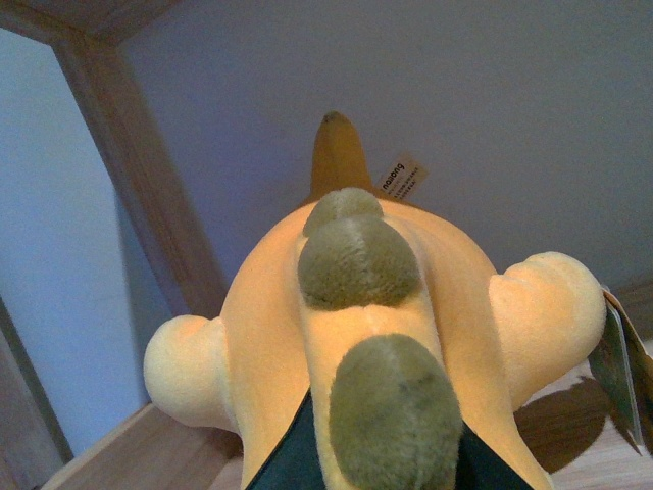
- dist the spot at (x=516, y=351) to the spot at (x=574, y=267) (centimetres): 6
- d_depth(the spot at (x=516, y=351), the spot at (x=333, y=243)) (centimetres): 6
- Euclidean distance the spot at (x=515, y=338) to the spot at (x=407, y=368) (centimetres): 9
